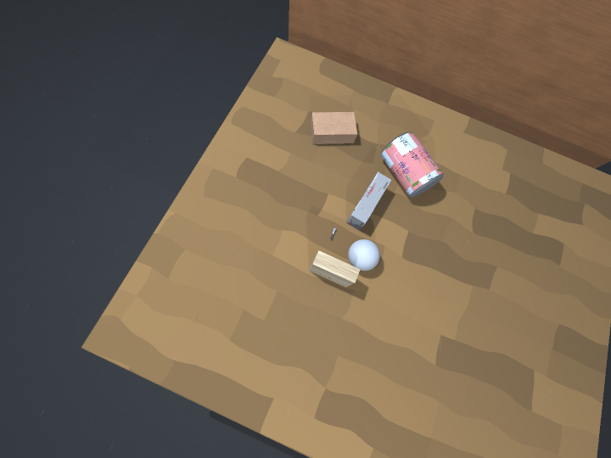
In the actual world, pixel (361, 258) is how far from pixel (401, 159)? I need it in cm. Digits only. 20.9
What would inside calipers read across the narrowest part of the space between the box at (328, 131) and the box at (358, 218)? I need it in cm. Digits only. 9.6
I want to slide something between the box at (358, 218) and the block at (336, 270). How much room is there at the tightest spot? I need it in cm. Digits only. 8.7
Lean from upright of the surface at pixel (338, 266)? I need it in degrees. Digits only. 90
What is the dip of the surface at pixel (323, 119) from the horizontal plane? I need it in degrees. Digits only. 0
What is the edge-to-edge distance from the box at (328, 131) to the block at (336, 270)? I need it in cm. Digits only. 24.5
